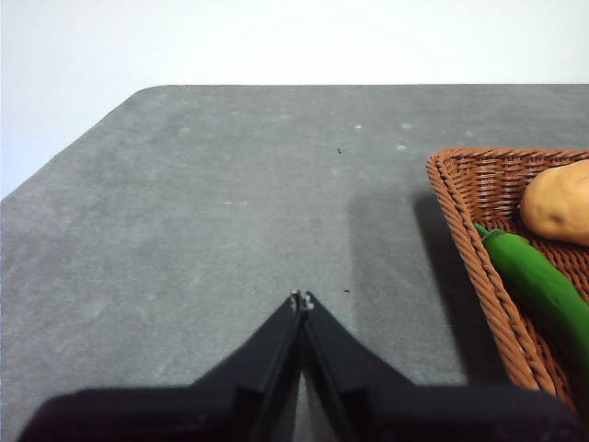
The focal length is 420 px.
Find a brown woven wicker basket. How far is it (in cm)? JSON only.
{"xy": [478, 259], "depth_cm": 23.8}
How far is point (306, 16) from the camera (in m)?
0.668
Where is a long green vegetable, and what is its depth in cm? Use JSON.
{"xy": [542, 295], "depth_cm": 25.3}
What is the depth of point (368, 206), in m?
0.401
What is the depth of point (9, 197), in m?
0.420
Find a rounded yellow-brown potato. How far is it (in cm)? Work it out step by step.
Pixel: (558, 203)
Endpoints: (554, 168), (554, 239)
Size in pixels = 239 - 168 = 71 px
Physical size ≈ 5.5 cm
Depth = focal length × physical size / size in pixels = 420 × 5.5 / 71 = 32.5 cm
